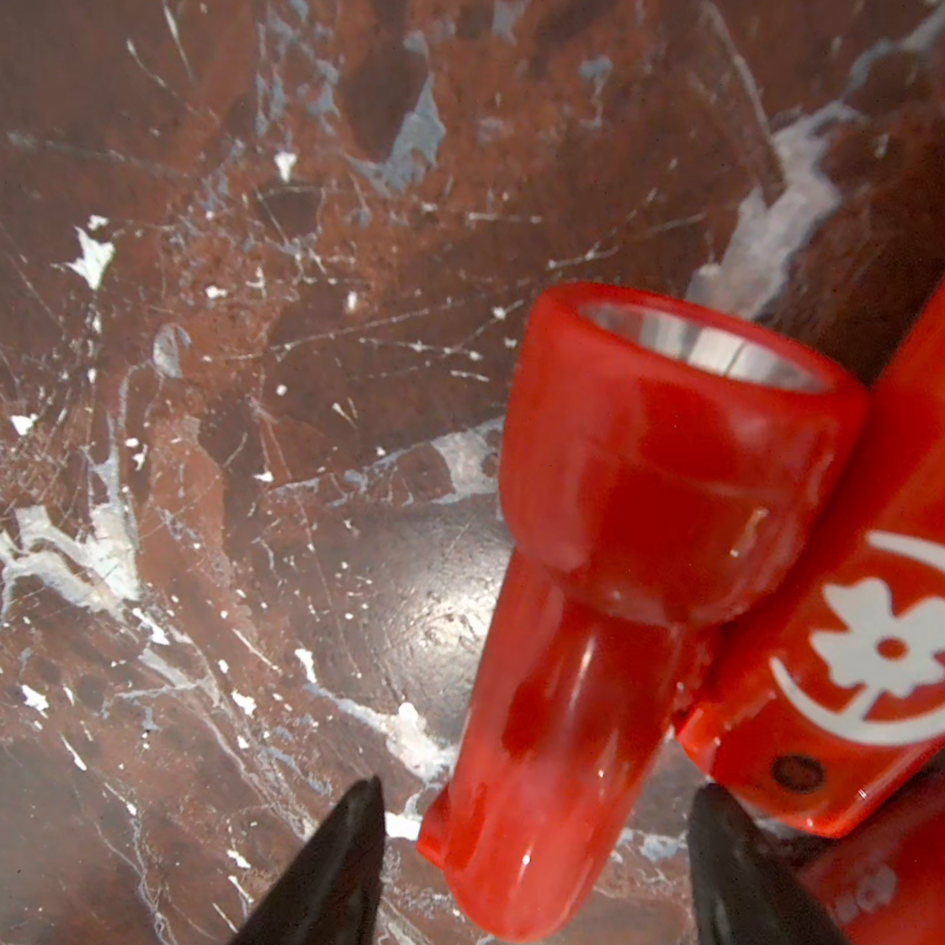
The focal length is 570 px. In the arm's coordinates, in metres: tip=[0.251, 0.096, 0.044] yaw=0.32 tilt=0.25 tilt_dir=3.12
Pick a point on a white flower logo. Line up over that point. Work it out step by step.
White flower logo: at (878, 656)
Going straight down, the gripper lands at: (540, 788)
Gap right in the image ≈ 0.046 m
Gap up in the image ≈ 0.032 m
Image right, in the arm's axes = (cos(yaw), sin(yaw)) = (cos(0.32), sin(0.32)) = (0.949, 0.315)
Image up, in the arm's axes = (-sin(yaw), cos(yaw)) = (-0.315, 0.949)
Move = gap right · image right + gap up · image up = 0.046 · (0.949, 0.315) + 0.032 · (-0.315, 0.949) = (0.034, 0.045) m
New position = tip + move = (0.251, 0.096) + (0.034, 0.045) = (0.285, 0.141) m
Length of the move = √(0.034² + 0.045²) = 0.056 m
Lined up before the move (within 0.02 m)? 0.056 ≥ 0.02, so no
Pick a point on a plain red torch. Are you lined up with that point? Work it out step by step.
Plain red torch: at (682, 425)
Going straight down, the gripper lands at: (540, 788)
Gap right in the image ≈ 0.017 m
Gap up in the image ≈ 0.064 m
Image right, in the arm's axes = (cos(yaw), sin(yaw)) = (cos(0.32), sin(0.32)) = (0.949, 0.315)
Image up, in the arm's axes = (-sin(yaw), cos(yaw)) = (-0.315, 0.949)
Move = gap right · image right + gap up · image up = 0.017 · (0.949, 0.315) + 0.064 · (-0.315, 0.949) = (-0.004, 0.066) m
New position = tip + move = (0.251, 0.096) + (-0.004, 0.066) = (0.247, 0.162) m
Length of the move = √((-0.004)² + 0.066²) = 0.066 m
Lined up (within 0.02 m)? 0.066 ≥ 0.02, so no
